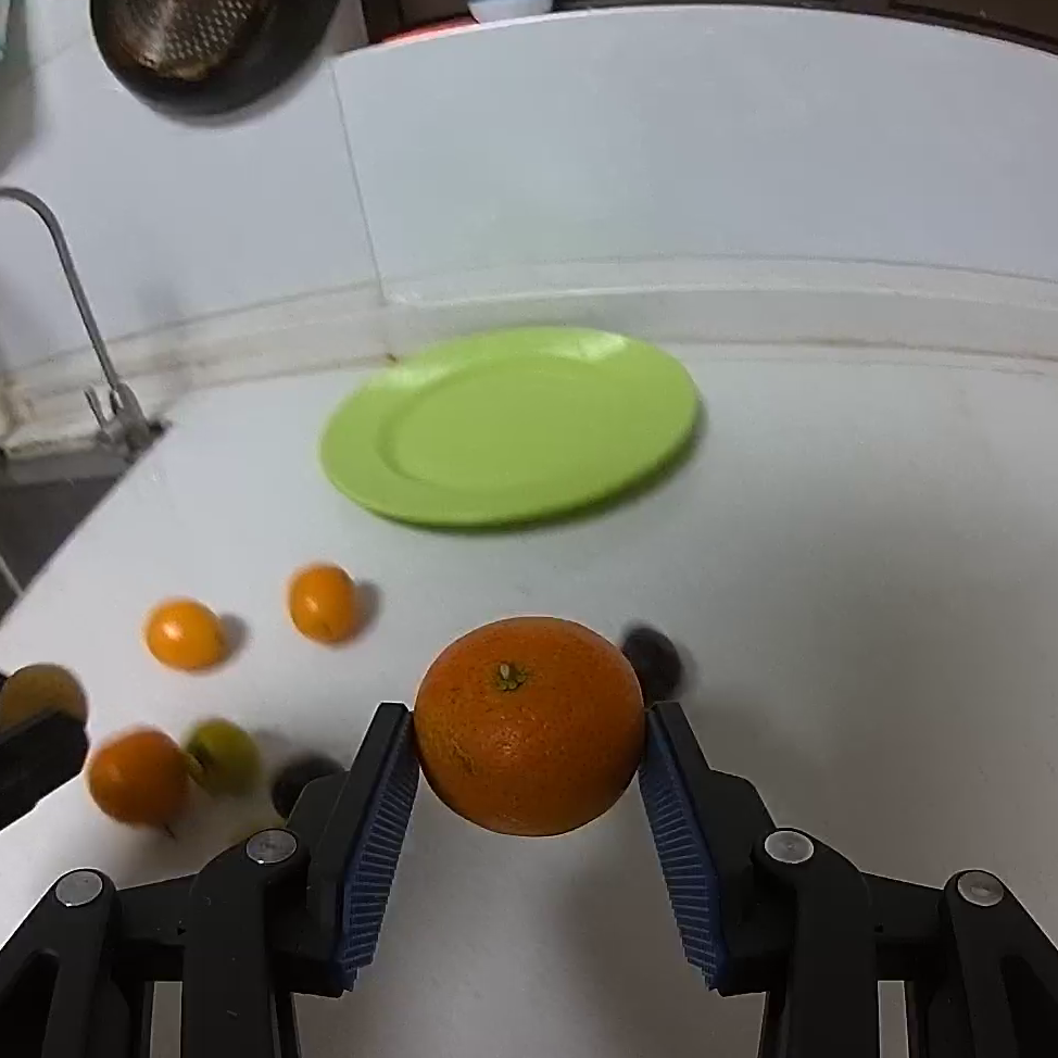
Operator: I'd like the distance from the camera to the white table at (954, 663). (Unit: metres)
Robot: The camera is 0.221m from the white table at (954, 663).
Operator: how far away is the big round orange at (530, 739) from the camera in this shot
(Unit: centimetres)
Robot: Close to 10.1cm.
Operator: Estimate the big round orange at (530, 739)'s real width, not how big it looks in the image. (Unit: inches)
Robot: I'd say 1.5in.
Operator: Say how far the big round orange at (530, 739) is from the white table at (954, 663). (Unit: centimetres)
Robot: About 20.6cm, straight-line.
